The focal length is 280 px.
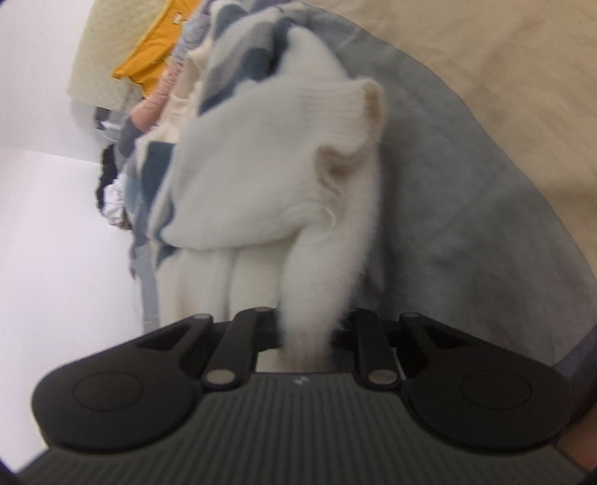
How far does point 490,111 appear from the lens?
0.343ft

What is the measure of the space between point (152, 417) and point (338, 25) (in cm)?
27.6

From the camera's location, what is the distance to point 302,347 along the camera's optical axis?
0.095 meters

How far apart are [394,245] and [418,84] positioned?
3.77 inches

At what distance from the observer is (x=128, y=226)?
1.275m

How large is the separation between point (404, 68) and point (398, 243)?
108mm

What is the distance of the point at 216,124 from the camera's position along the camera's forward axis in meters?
0.213

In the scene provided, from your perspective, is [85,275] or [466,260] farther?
[85,275]

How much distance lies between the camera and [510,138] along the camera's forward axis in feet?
0.320

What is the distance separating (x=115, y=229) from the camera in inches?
49.46

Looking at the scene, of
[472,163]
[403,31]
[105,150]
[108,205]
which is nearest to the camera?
[472,163]

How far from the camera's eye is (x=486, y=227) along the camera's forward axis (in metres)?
0.108

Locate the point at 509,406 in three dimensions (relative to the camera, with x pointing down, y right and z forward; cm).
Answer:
(3.7, 4.4, 3.7)

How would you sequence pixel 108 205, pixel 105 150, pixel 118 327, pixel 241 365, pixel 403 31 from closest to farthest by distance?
pixel 241 365 → pixel 403 31 → pixel 118 327 → pixel 108 205 → pixel 105 150

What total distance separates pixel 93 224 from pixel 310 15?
4.932 ft

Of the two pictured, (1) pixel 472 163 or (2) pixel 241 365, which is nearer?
(2) pixel 241 365

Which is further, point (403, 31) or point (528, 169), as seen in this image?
point (403, 31)

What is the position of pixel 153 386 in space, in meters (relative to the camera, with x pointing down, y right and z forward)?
(0.035, -0.033, 0.047)

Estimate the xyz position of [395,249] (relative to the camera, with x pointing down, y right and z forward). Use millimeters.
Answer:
(11, 50, 145)

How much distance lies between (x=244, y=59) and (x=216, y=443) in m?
0.278

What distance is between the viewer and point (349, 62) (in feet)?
0.588

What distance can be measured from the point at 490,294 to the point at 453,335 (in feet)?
0.168

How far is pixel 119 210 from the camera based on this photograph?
46.07 inches
